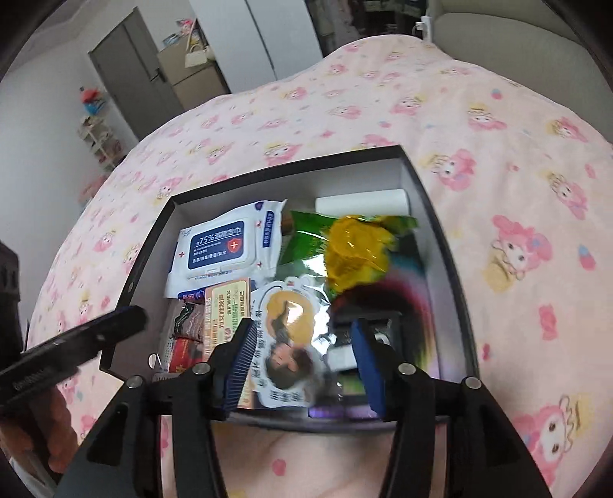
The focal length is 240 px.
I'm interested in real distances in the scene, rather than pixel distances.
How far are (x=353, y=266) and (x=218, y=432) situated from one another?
0.693ft

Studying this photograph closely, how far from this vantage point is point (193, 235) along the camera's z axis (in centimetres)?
26.9

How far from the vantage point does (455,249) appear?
0.696ft

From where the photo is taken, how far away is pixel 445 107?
1.074ft

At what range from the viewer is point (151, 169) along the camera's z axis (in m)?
0.66

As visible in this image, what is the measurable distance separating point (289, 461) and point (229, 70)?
2.10 meters

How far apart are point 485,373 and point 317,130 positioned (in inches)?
19.94

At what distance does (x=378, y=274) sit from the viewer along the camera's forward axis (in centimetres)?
14.9

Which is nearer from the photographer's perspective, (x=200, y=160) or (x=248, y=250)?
(x=248, y=250)

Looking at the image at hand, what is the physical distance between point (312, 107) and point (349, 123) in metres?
0.20

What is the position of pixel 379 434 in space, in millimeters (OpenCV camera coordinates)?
(64, 146, 153)

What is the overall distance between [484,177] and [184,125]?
1046mm

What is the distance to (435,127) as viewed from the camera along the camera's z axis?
32.8 cm

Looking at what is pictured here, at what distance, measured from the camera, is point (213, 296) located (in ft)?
0.69

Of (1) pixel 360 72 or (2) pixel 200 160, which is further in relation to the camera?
(1) pixel 360 72

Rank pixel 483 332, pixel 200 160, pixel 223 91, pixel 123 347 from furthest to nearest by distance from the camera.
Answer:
pixel 223 91 → pixel 200 160 → pixel 123 347 → pixel 483 332

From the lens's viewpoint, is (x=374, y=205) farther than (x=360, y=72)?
No

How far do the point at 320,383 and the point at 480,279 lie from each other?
175 millimetres

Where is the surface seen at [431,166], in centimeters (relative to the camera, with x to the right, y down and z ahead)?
(18.7, -13.9, 28.7)

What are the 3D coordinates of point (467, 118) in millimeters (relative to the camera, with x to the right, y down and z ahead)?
(298, -259, 288)

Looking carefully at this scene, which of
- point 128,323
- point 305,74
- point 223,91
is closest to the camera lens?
point 128,323

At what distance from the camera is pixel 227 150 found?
0.52 meters

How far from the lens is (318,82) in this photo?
661 mm
